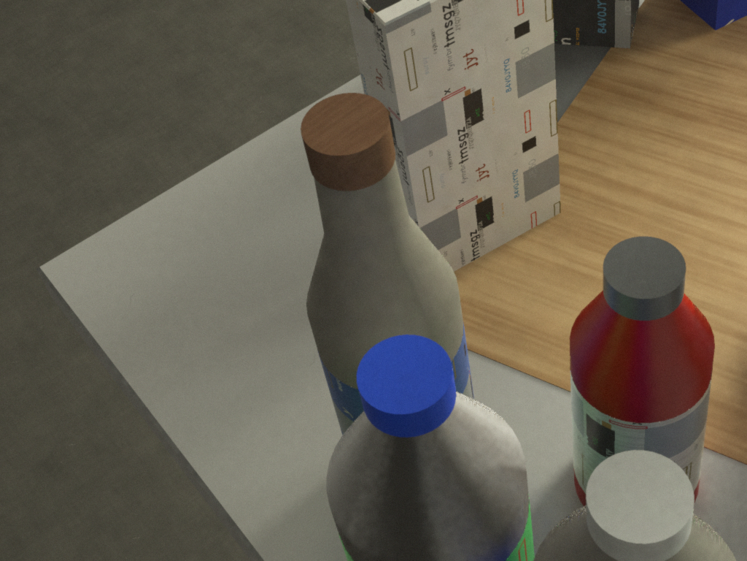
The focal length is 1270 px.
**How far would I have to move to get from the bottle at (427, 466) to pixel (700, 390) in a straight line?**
Approximately 5.7 in.

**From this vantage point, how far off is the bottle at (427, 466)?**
I'd estimate 15.9 in.

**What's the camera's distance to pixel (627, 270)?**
18.4 in or so.

